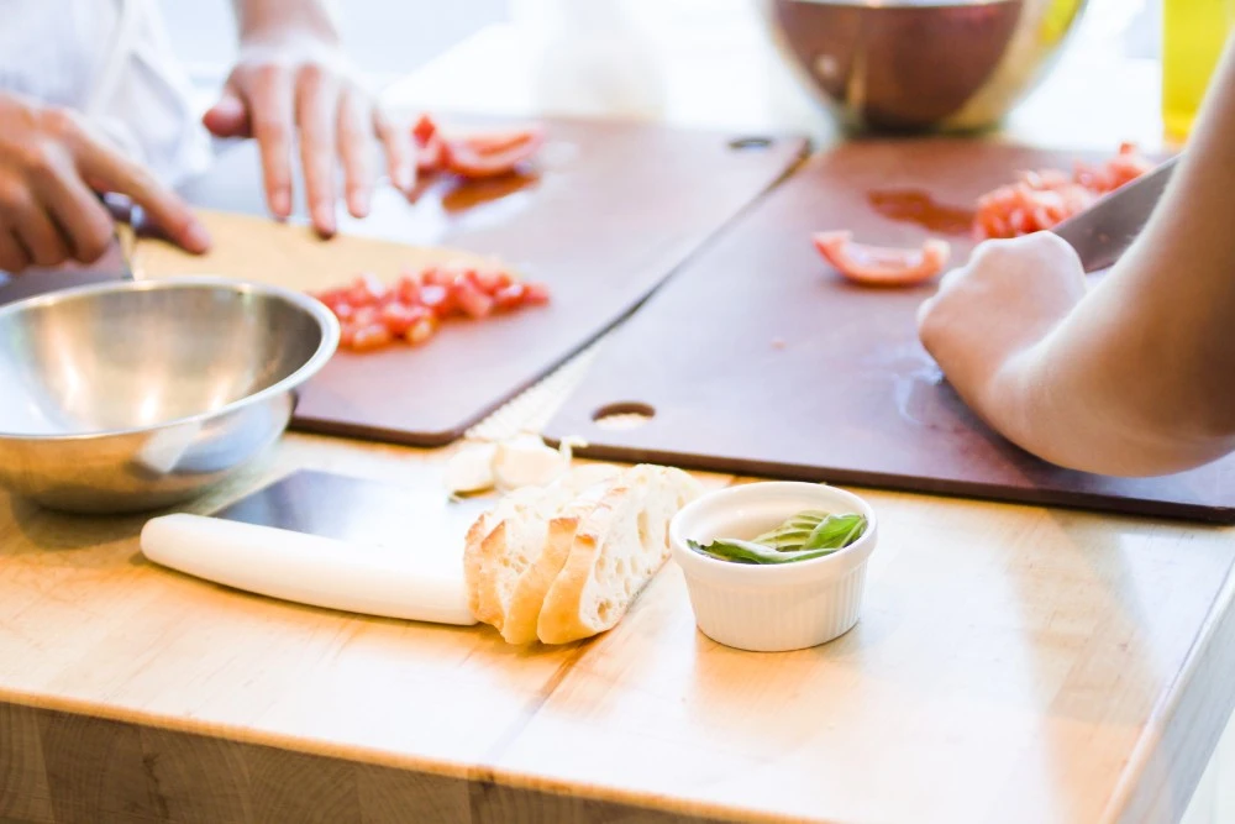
What's the minimum gripper opening that fits around the white ceramic ramekin? (in cm) A rough figure will do. Answer in JSON. -> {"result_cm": 9}
Depth of the tomato skin piece at <882, 260> from the viewer? (in cm) A rough figure will do. Answer in JSON. -> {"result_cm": 135}
Verify: width of the garlic clove at <527, 463> > 5 cm? Answer in JSON. -> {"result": false}
how big is the garlic clove at <527, 463> lengthwise
(in cm) A rough figure will do. Answer in JSON. -> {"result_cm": 4}
Let me know the length of the tomato skin piece at <882, 260>. (in cm) A rough figure will do. Answer in JSON. -> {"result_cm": 7}
